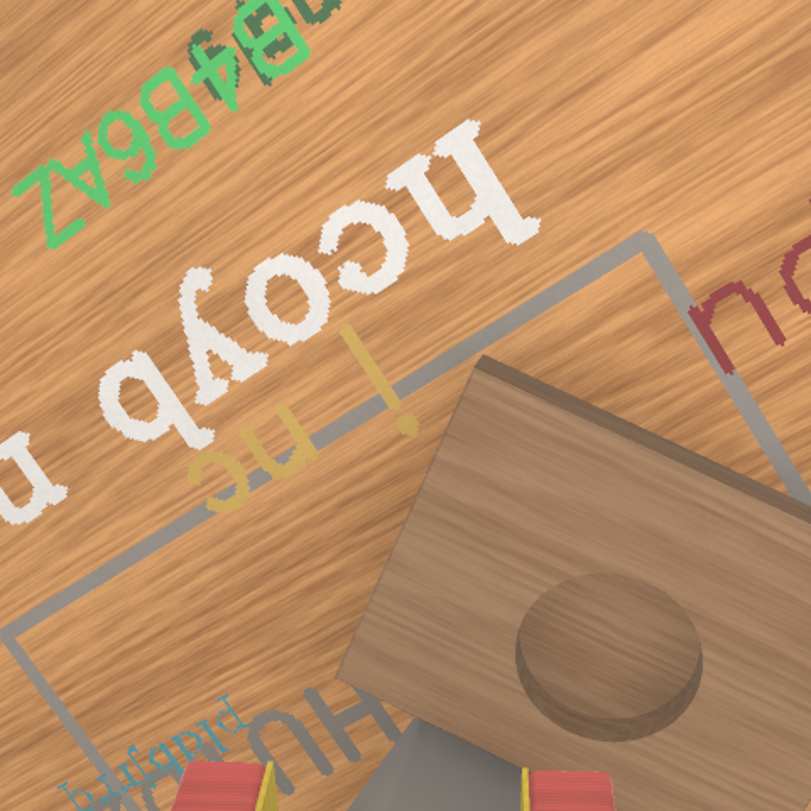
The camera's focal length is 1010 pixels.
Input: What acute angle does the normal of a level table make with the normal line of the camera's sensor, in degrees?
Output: 19
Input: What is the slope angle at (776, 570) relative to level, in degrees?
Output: 0
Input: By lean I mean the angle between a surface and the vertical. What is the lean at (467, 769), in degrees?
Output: 0
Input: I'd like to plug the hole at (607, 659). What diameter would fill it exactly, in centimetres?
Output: 3
